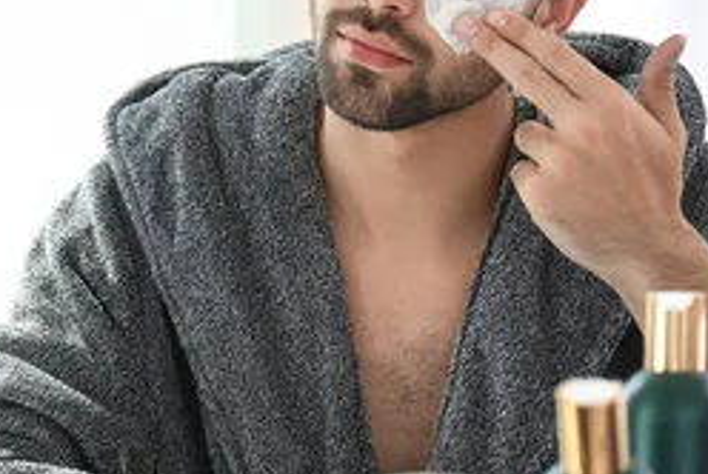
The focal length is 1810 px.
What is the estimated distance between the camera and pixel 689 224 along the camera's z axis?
0.87m

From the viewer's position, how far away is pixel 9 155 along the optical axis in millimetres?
976

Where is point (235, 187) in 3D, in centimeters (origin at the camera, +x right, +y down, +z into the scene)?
(-6, -3, 95)

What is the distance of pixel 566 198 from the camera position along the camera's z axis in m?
0.88

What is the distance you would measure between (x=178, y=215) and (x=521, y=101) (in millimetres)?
196

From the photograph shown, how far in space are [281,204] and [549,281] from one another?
15cm

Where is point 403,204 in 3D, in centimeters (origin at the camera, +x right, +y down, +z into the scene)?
(3, -2, 92)

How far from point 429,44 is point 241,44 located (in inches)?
4.2

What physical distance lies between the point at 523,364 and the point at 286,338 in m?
0.12

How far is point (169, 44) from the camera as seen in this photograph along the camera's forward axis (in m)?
0.96

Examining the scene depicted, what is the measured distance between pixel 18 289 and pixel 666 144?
0.35 meters

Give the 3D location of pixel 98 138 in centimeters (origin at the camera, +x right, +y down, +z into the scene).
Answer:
(-14, -5, 97)

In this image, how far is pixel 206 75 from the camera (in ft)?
3.12

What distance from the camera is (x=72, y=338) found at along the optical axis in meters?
0.95

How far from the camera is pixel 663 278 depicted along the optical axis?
869 millimetres

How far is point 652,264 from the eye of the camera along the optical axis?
0.87 m

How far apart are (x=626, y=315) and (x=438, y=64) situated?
15 centimetres

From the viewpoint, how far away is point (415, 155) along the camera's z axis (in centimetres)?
91
